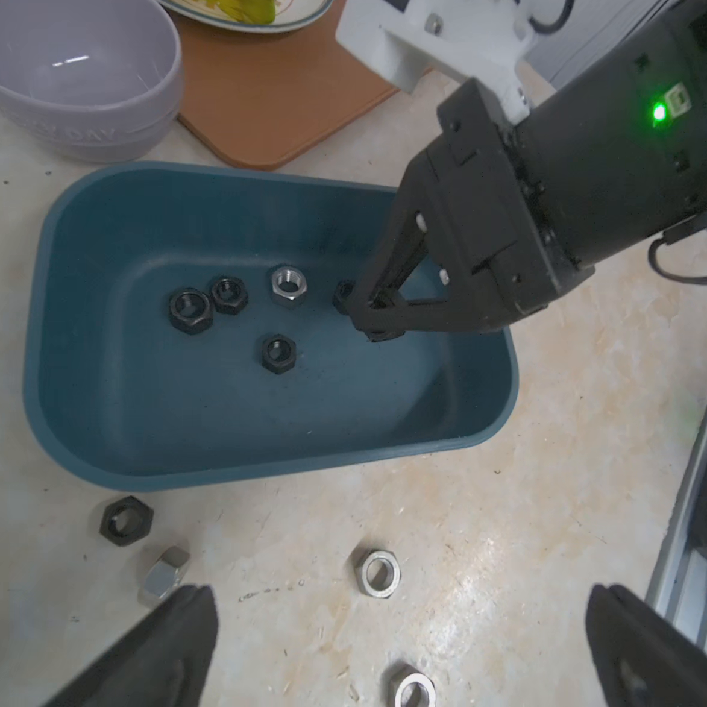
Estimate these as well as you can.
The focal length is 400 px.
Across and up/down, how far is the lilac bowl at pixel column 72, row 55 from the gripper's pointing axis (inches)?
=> 8.2 in left, 5.4 in up.
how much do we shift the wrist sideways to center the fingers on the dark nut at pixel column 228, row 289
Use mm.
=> 105 mm left.
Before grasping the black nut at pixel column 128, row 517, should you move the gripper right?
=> No.
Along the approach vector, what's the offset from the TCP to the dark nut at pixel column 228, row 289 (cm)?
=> 19.7 cm.
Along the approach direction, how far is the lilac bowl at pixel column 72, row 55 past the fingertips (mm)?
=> 263 mm.
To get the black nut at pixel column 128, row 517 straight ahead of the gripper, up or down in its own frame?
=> Down.
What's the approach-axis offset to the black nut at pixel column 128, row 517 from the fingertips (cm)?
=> 9.2 cm.
